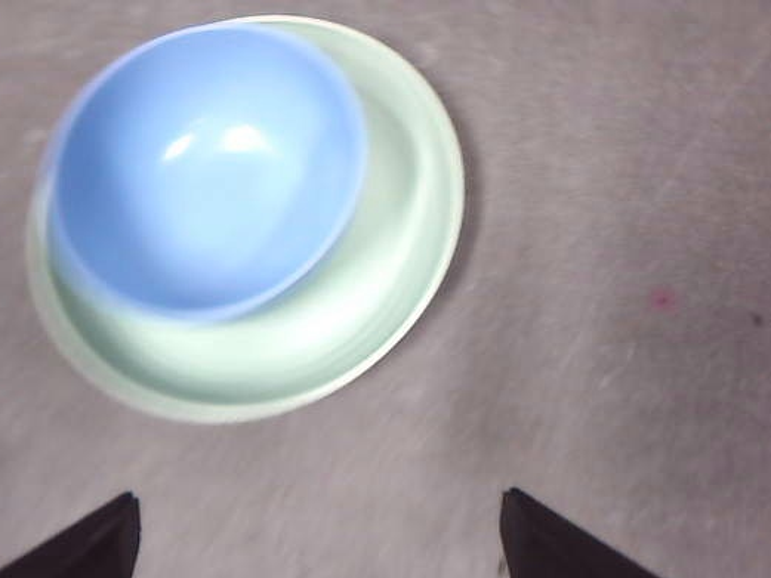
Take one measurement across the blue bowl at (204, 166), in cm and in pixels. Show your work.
Actual size ≈ 13.8 cm
Edge pixels: (61, 125), (352, 212)
Apparent size = √((352 - 61)² + (212 - 125)²) = 304 px
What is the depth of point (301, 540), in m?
0.287
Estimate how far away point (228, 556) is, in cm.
28.9
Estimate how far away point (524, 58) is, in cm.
33.9
